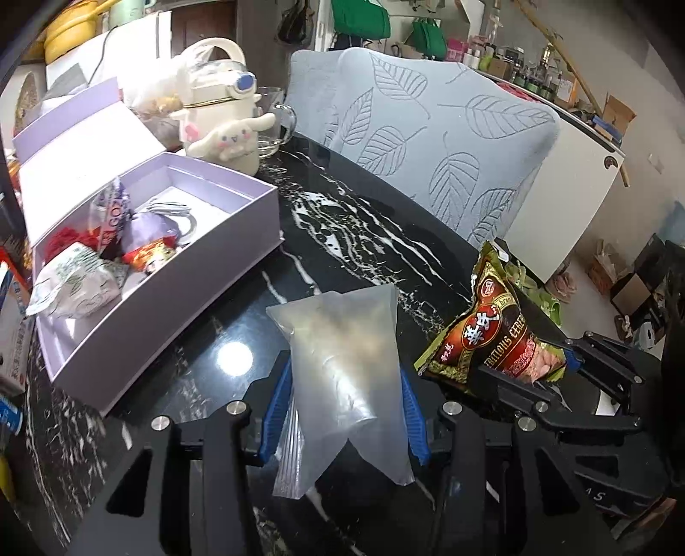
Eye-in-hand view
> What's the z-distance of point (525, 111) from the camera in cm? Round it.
about 25 cm
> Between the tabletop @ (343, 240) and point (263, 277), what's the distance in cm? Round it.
about 8 cm
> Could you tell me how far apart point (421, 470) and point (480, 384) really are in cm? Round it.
about 6 cm
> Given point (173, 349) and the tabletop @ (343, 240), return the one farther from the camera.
the tabletop @ (343, 240)
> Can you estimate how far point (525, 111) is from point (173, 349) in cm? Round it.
about 51 cm
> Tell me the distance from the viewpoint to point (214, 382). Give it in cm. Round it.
about 15 cm
